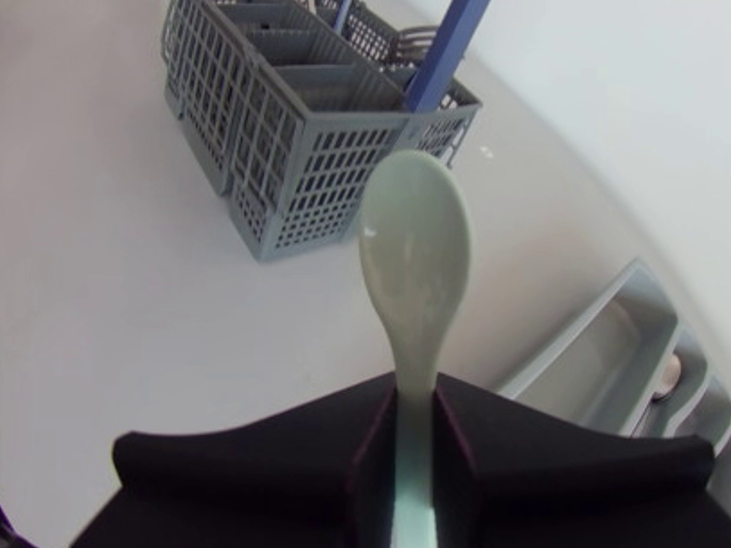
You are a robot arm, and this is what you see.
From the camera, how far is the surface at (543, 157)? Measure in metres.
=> 0.557
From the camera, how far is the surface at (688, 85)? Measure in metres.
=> 0.441
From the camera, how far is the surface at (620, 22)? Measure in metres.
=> 0.492
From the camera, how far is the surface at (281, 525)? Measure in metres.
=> 0.041
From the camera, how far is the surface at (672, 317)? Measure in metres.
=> 0.339
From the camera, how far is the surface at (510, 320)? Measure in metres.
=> 0.321
